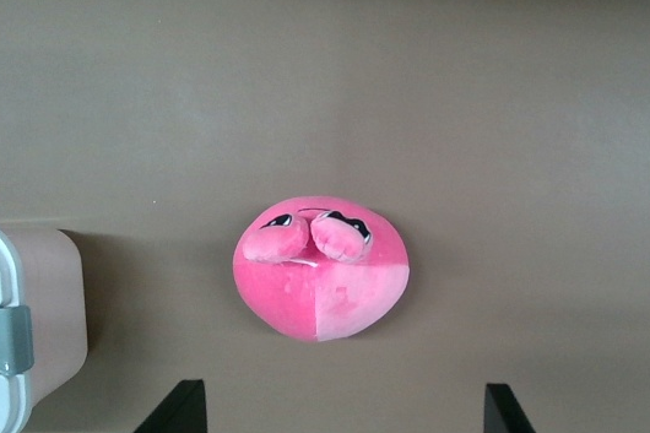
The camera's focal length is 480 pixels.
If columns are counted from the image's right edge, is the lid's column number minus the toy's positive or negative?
Positive
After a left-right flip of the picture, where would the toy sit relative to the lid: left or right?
Left
